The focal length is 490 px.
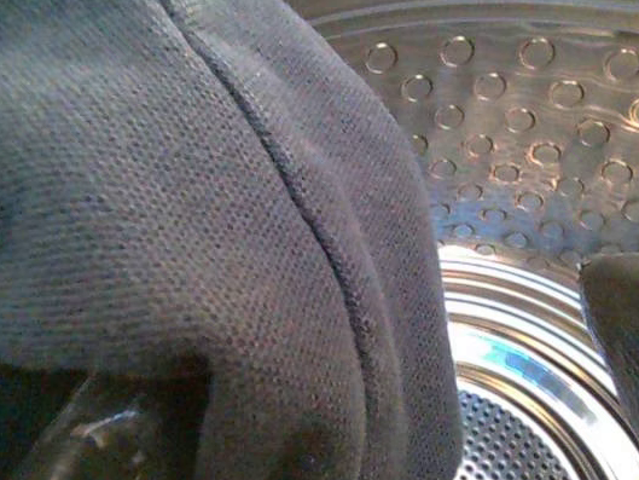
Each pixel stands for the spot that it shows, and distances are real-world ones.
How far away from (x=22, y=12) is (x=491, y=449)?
554 mm

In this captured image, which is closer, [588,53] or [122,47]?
[122,47]

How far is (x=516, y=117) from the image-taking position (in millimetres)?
340

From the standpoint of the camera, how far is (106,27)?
6.3 centimetres

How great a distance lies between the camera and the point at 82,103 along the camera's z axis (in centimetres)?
5.8

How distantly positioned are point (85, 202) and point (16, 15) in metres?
0.029

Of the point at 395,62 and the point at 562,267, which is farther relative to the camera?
the point at 562,267

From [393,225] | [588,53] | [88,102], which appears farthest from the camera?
[588,53]

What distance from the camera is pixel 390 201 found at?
84 millimetres

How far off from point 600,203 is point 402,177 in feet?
1.152

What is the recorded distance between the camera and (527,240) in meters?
0.457

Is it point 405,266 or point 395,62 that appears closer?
point 405,266

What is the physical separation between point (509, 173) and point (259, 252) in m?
0.368

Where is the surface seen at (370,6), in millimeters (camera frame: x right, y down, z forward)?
(30, -136, 287)

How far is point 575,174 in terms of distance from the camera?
0.361 meters

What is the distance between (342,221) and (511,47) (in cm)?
28.3

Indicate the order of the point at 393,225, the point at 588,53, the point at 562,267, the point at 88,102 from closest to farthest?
the point at 88,102, the point at 393,225, the point at 588,53, the point at 562,267

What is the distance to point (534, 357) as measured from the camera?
0.499 meters

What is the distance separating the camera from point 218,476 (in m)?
0.059

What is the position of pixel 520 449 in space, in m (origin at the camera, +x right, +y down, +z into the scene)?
(0.208, 0.216, 0.492)

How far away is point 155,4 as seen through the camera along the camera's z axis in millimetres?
64

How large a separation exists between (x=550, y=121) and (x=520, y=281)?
21.6 cm

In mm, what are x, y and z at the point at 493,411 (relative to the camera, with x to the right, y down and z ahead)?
(190, 187, 520)
